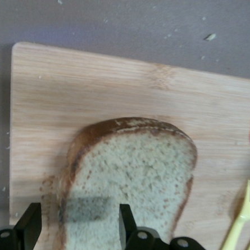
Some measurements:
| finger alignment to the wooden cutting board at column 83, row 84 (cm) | right by 0.3; up by 9.5 |
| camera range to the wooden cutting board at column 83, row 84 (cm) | 14.1 |
